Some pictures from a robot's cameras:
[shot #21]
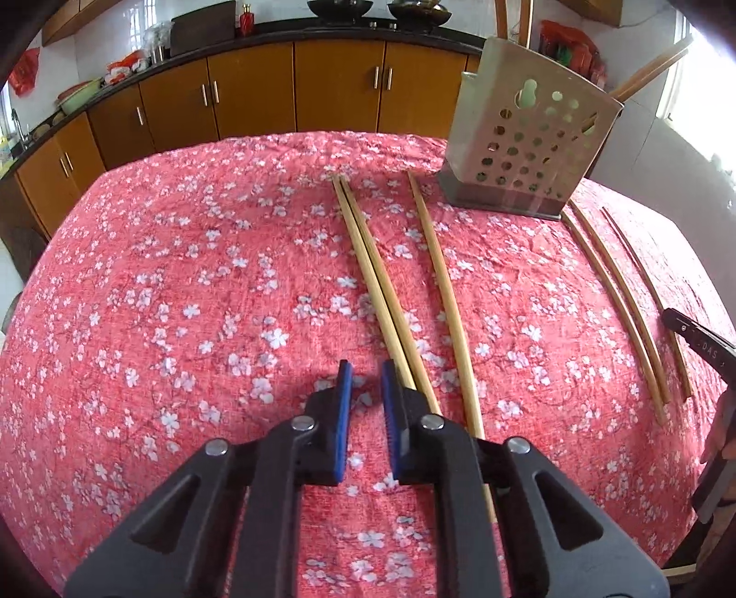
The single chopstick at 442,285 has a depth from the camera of sixteen centimetres.
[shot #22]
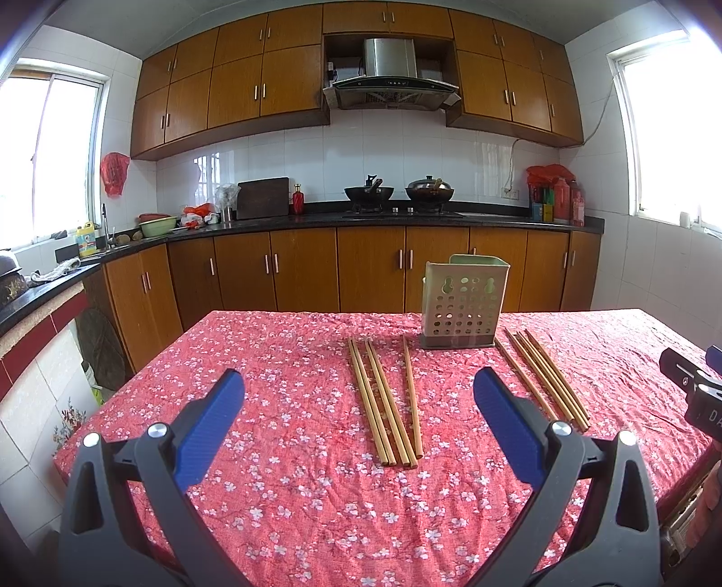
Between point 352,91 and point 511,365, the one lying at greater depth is point 352,91.
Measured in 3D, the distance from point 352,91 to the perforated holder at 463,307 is one hundred sixty-four centimetres.
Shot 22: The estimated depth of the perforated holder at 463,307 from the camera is forty-one centimetres.
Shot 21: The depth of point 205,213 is nineteen centimetres.
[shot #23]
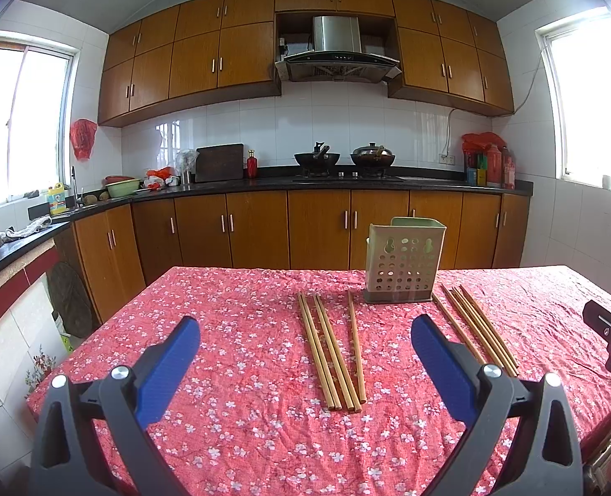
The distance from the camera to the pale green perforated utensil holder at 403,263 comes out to forty-one centimetres.
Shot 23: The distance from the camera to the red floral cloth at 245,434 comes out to nineteen centimetres.
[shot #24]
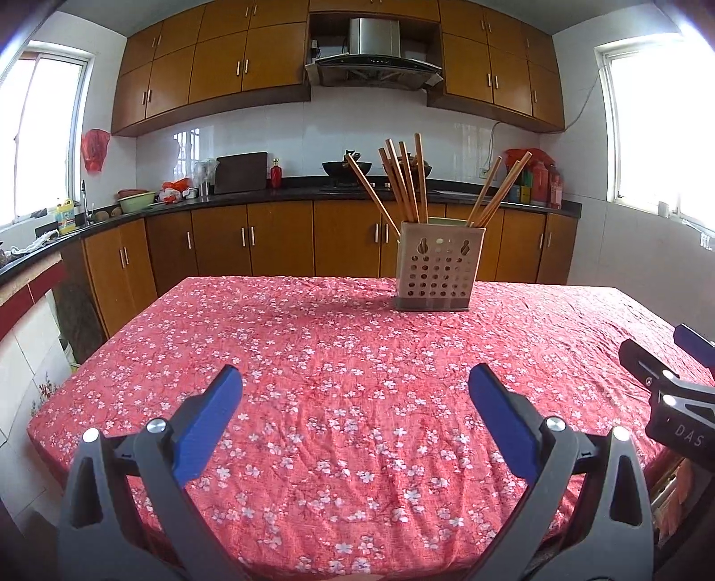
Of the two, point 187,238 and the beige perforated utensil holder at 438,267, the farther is point 187,238.
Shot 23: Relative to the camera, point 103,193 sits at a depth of one hundred sixty-eight centimetres.
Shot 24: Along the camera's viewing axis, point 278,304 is forty-five centimetres out.
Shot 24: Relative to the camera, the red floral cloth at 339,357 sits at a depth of thirty-two centimetres.
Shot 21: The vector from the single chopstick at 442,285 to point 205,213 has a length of nineteen centimetres.
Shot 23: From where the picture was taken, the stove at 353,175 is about one hundred sixty-three centimetres away.
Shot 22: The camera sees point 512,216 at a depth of one hundred ninety-seven centimetres.
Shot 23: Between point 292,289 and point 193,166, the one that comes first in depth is point 292,289.
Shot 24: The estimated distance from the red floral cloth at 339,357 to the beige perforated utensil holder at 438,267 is twenty-one centimetres.
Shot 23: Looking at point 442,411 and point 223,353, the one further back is point 223,353.
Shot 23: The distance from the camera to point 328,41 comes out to one hundred forty centimetres.
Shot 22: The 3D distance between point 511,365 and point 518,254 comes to one hundred forty-two centimetres.
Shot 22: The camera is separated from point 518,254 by one hundred fifty-two centimetres.
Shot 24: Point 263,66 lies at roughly one hundred twenty-three centimetres from the camera.
